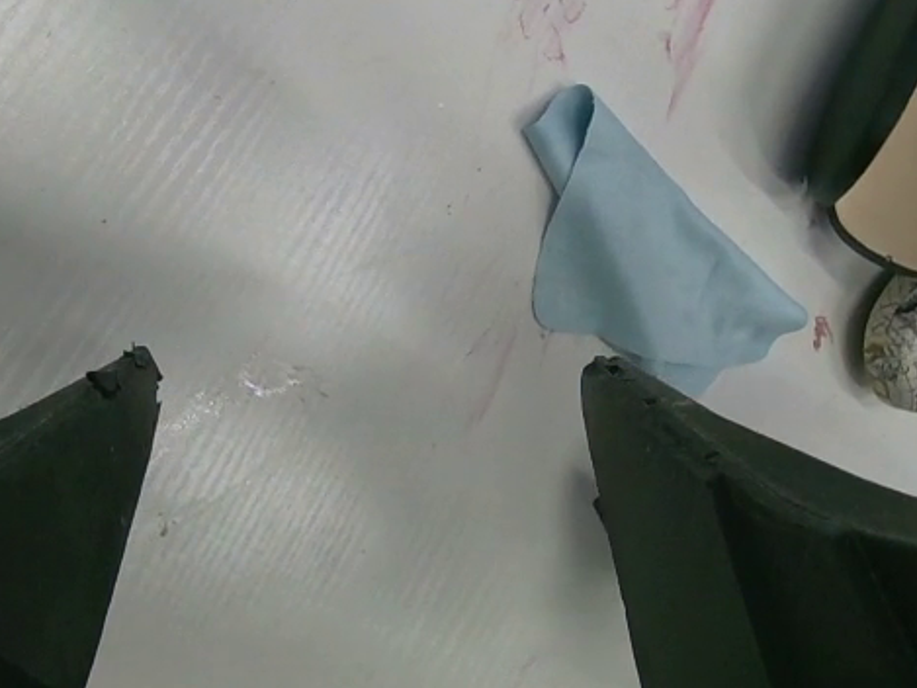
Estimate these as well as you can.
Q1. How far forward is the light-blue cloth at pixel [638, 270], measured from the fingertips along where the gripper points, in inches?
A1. 3.8

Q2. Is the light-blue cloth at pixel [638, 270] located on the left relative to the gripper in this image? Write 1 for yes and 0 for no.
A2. 0

